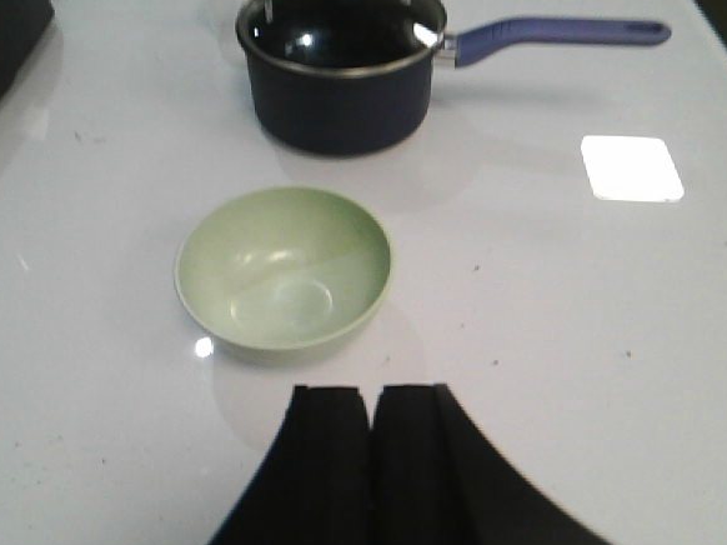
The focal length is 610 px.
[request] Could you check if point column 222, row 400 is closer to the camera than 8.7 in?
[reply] No.
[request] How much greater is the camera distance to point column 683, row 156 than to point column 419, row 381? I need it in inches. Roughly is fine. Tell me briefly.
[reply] That's about 6 in.
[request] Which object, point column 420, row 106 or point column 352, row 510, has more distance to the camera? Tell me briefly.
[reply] Point column 420, row 106 is further.
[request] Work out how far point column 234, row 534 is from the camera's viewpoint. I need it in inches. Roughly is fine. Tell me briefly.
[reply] 3 in or so.
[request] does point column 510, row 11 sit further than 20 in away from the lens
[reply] Yes.
